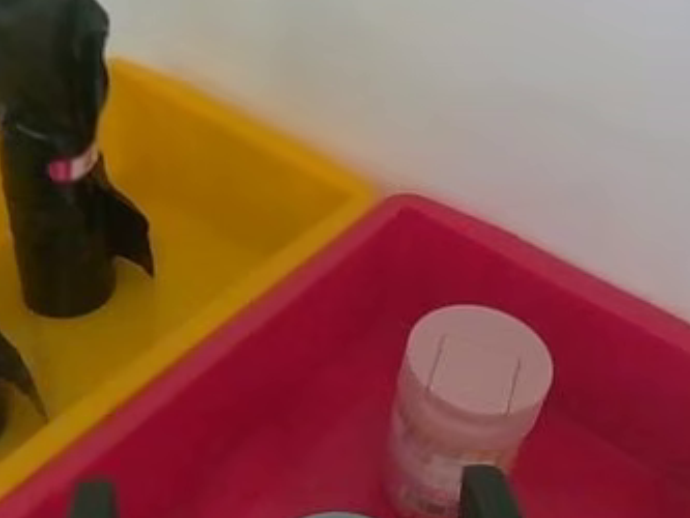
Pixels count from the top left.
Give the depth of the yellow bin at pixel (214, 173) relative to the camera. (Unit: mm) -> 411mm
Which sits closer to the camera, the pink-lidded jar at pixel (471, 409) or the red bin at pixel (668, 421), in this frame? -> the pink-lidded jar
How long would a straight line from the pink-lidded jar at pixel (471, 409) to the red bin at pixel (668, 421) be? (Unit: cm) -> 10.9cm
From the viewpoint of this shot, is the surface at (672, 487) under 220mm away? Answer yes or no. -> no
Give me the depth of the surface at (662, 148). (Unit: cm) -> 30.7cm
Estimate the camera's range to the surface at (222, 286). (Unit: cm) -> 40.2cm
